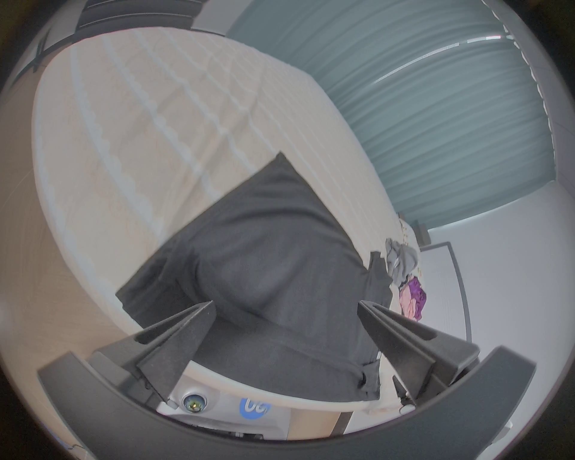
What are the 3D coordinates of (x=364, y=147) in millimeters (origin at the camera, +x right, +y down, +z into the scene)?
(766, -809, 1319)

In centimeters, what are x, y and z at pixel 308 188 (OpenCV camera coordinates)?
(4.3, -8.0, 29.2)

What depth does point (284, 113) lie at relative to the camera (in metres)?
0.339

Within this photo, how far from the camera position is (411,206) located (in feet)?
4.842

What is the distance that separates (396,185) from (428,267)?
0.905 meters

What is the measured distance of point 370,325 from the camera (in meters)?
0.071

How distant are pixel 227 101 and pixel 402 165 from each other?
1.682 metres

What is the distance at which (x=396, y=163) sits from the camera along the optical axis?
1271 millimetres

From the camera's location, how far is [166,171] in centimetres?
13.6

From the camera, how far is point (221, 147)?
191mm

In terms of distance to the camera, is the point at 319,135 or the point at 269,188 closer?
the point at 269,188

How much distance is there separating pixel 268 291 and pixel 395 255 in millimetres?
663

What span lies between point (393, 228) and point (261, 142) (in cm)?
101.8

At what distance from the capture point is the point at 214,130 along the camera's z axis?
0.190 m

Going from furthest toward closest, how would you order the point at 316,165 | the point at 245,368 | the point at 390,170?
1. the point at 390,170
2. the point at 316,165
3. the point at 245,368

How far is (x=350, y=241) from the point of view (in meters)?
0.356

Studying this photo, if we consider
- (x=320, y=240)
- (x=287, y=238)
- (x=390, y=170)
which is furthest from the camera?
(x=390, y=170)

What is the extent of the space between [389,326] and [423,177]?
186.9 cm

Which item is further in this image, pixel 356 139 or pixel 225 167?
pixel 356 139

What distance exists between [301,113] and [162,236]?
501 millimetres

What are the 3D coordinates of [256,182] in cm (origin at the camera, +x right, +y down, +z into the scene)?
(-4.3, -6.7, 21.4)

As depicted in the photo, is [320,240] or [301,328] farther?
[320,240]

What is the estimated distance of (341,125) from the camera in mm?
795
